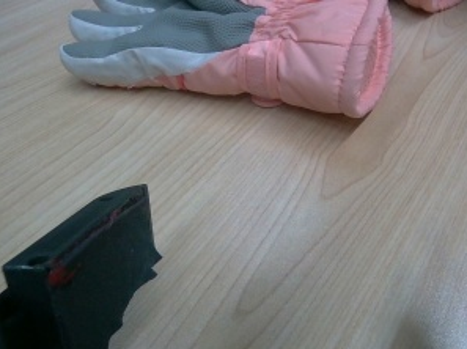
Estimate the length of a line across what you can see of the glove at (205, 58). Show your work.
Real size ≈ 19.0 cm
Opposite edges: (62, 58), (389, 58)
Size in the image = 389 − 62 = 327 px
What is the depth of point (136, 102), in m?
0.200
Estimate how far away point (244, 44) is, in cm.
17.2
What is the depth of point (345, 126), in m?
0.176
